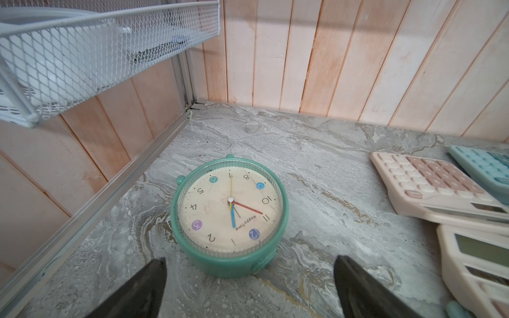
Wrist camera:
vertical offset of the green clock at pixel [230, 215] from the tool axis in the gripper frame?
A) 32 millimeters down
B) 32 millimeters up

A

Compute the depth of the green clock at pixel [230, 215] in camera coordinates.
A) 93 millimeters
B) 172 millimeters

B

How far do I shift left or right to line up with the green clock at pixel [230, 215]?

19 millimeters to the left

